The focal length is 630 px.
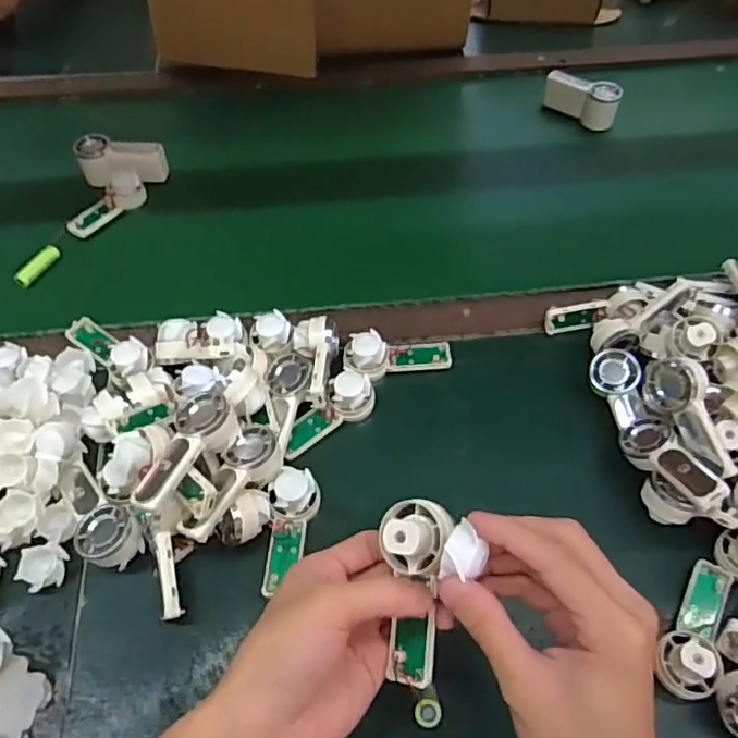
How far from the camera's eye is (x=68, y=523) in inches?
17.90

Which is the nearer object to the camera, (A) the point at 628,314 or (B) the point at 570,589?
(B) the point at 570,589

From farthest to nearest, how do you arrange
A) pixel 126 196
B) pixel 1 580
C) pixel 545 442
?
pixel 126 196 → pixel 545 442 → pixel 1 580

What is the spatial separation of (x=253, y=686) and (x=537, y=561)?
0.464 feet

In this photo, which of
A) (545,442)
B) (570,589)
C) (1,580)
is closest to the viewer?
(570,589)

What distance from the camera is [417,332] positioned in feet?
1.942

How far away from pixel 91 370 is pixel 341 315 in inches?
8.87

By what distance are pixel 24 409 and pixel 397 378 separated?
0.980ft

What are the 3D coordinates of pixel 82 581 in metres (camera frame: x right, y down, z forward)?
(-0.205, 0.152, 0.450)

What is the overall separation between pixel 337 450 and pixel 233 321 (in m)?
0.143

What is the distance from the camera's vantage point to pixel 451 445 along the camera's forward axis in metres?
0.537

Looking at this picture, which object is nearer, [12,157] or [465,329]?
[465,329]

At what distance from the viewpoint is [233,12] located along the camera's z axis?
748 mm

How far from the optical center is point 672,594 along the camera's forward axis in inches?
18.00

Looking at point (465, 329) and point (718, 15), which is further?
point (718, 15)

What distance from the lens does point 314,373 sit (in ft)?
1.660

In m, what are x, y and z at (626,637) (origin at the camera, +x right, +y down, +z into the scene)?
(0.109, 0.114, 0.268)

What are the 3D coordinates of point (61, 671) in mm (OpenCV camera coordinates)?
(-204, 200, 417)

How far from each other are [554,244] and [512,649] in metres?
0.758

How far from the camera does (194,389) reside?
0.493 m

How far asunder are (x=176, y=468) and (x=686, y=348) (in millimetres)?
402

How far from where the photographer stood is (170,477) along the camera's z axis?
1.365 feet

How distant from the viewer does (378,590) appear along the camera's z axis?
308 millimetres
